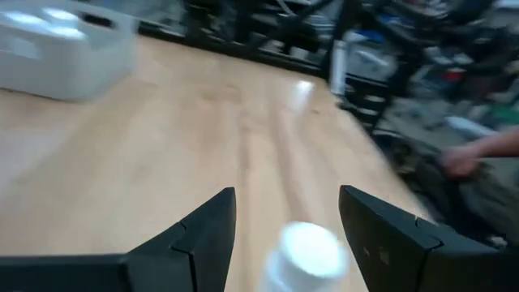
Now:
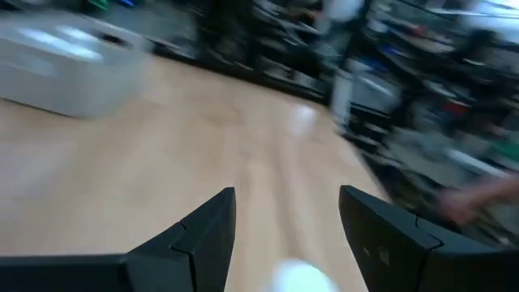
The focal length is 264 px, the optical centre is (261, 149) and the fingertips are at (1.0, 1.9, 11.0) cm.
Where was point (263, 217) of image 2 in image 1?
[266, 188]
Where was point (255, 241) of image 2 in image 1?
[259, 209]
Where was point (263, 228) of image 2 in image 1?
[267, 197]
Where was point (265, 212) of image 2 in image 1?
[267, 183]
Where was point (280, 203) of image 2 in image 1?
[281, 174]
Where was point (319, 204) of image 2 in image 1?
[321, 174]
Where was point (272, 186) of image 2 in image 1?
[272, 159]
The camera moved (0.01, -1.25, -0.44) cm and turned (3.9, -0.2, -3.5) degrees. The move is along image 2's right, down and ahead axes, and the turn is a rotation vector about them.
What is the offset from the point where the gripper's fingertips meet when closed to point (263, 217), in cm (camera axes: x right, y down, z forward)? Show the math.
In image 1: (266, 188)
Lens distortion: small
With the camera's turn undone = (266, 188) rotated by (-3.9, 0.2, 3.5) degrees = (264, 207)
Shift in y = 207 - 217 = -10 px
Pixels from centre = 207 - 149 = 58 px
Depth = (focal length * move down - pixels from centre * move ahead) / shift = (264 * (-1.25) - 58 * (-0.44)) / (-10) = (-330 - (-25.52)) / (-10) = -304.48 / (-10) = 30.4 cm
Right of the camera = (x - centre x) * depth / focal length = (263 - 261) * 30.4 / 264 = 0.2 cm
Down from the camera = (y - centre y) * depth / focal length = (217 - 149) * 30.4 / 264 = 7.8 cm
Offset = (right, down, depth) - fingertips = (0.2, 7.8, 30.4) - (1.0, 1.9, 11.0) = (-0.8, 5.9, 19.4) cm
Would closing now pinch that exact spot? no
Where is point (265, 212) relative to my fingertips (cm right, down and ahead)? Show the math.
In image 1: (267, 183)
Lens distortion: small
With the camera's turn undone = (267, 183) rotated by (-3.9, 0.2, 3.5) degrees = (265, 202)
Shift in y = 202 - 212 = -10 px
Pixels from centre = 202 - 149 = 53 px
Depth = (focal length * move down - pixels from centre * move ahead) / shift = (264 * (-1.25) - 53 * (-0.44)) / (-10) = (-330 - (-23.32)) / (-10) = -306.68 / (-10) = 30.7 cm
Right of the camera = (x - centre x) * depth / focal length = (265 - 261) * 30.7 / 264 = 0.5 cm
Down from the camera = (y - centre y) * depth / focal length = (212 - 149) * 30.7 / 264 = 7.3 cm
Offset = (right, down, depth) - fingertips = (0.5, 7.3, 30.7) - (1.0, 1.9, 11.0) = (-0.5, 5.4, 19.7) cm
Would closing now pinch that exact spot? no
